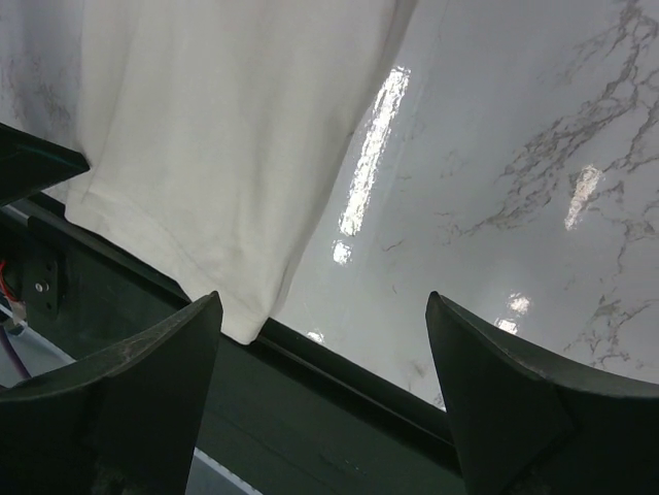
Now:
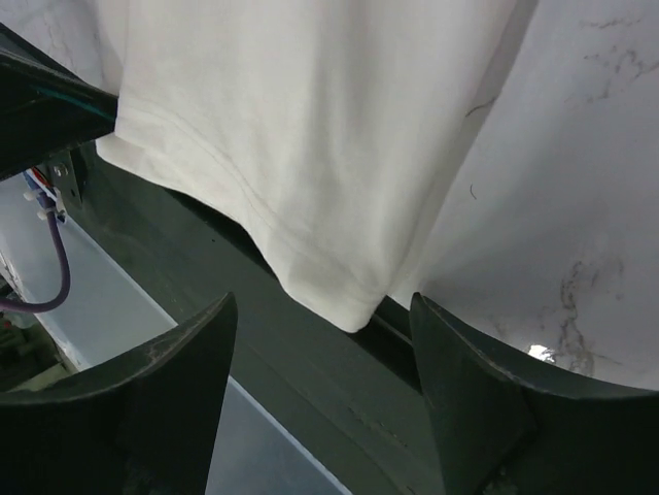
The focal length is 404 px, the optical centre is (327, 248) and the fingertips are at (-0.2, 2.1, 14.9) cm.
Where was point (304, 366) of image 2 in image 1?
[273, 421]
